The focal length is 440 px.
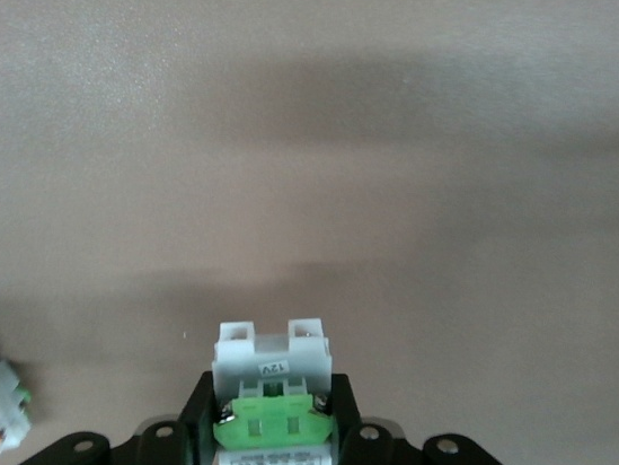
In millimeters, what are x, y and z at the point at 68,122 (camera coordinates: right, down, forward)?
(-95, -43, 170)

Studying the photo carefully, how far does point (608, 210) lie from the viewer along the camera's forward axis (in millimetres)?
211

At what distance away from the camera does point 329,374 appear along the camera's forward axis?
14.0 centimetres

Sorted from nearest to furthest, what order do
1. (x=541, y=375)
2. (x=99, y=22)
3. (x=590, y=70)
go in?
(x=99, y=22)
(x=590, y=70)
(x=541, y=375)

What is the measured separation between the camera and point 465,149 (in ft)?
0.634

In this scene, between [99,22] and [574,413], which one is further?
[574,413]

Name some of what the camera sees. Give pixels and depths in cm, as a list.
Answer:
- red button (273,395): 14.0 cm

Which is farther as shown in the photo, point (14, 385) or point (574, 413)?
point (574, 413)

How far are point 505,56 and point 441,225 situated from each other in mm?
75

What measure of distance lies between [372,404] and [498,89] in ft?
0.539

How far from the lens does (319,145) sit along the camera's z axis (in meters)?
0.185

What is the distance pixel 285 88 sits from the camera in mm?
177

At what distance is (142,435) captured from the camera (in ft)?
0.375

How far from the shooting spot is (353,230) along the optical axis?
198 mm

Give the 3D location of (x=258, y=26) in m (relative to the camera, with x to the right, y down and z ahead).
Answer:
(-0.019, -0.079, 0.169)

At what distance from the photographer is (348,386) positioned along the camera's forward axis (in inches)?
5.82

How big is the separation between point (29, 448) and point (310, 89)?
0.221 meters

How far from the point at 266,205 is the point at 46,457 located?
0.390ft
